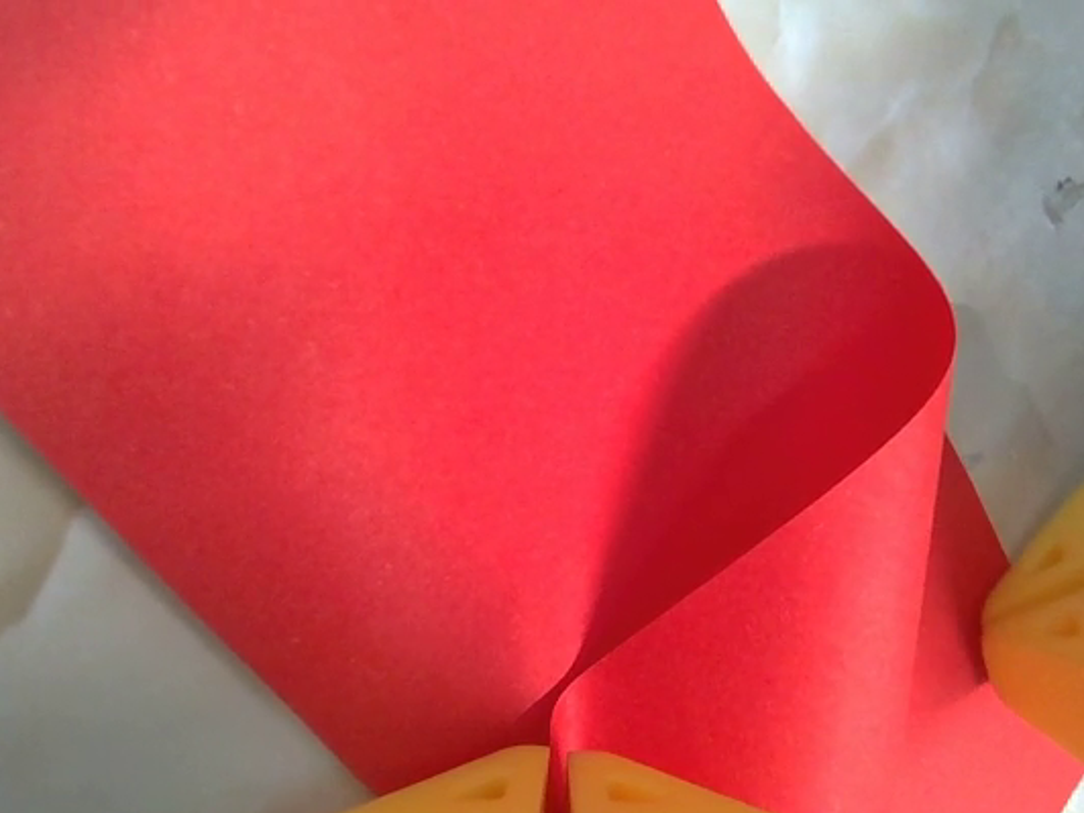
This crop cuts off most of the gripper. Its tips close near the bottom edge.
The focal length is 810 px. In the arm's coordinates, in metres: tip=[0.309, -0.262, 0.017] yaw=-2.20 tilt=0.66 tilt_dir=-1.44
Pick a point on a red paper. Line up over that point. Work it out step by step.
Red paper: pixel (469, 337)
Going straight down, the gripper lands at: (549, 781)
Gap right in the picture ≈ -0.011 m
Gap up in the picture ≈ 0.053 m
Picture right, in the arm's axes = (cos(yaw), sin(yaw)) = (cos(-2.20), sin(-2.20)) = (-0.589, -0.808)
Picture up, in the arm's axes = (-sin(yaw), cos(yaw)) = (0.808, -0.589)
Move = gap right × picture right + gap up × picture up = -0.011 × (-0.589, -0.808) + 0.053 × (0.808, -0.589) = (0.049, -0.022) m
Goal = tip + move = (0.309, -0.262) + (0.049, -0.022) = (0.358, -0.284) m
Length of the move = √(0.049² + (-0.022)²) = 0.054 m
Lined up before moving (within 0.02 m)? 0.054 ≥ 0.02, so no
